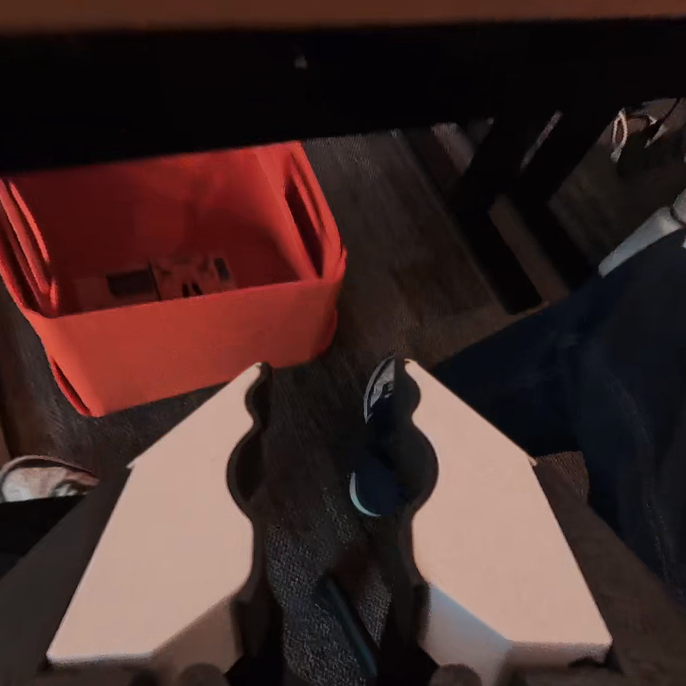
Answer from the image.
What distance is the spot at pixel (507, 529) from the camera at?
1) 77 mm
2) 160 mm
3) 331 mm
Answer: 1)
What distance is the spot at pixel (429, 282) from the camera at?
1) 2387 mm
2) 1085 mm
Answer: 2)
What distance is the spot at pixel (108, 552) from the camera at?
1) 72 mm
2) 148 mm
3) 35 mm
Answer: 1)
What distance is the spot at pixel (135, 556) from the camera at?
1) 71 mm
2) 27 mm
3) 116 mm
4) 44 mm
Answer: 1)
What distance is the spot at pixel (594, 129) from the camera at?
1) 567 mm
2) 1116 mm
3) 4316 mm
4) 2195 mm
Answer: 2)
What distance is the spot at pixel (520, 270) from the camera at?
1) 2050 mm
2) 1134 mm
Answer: 2)
